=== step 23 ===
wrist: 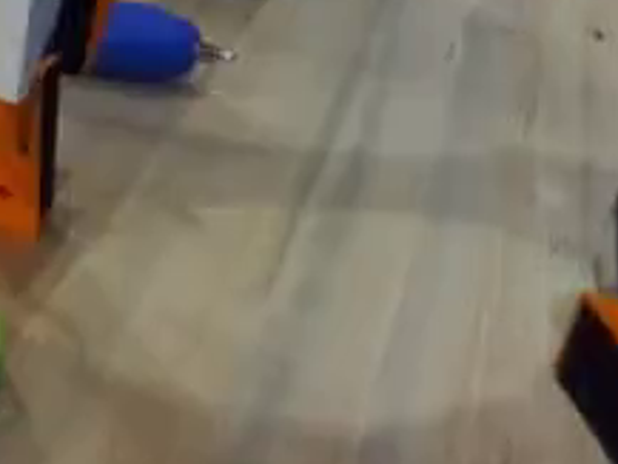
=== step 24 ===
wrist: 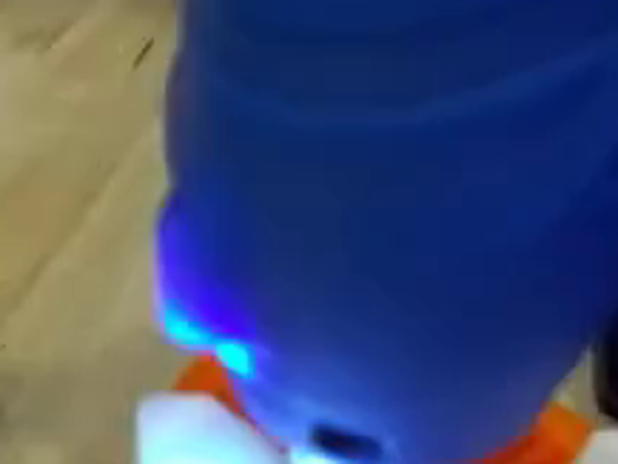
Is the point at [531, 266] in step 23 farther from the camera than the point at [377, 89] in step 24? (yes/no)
Yes.

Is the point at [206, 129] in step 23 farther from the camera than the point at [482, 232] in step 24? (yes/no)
Yes.

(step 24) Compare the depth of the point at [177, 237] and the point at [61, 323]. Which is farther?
The point at [61, 323].

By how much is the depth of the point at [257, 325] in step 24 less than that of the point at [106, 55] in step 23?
520 mm.

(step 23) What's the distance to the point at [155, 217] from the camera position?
519 mm.

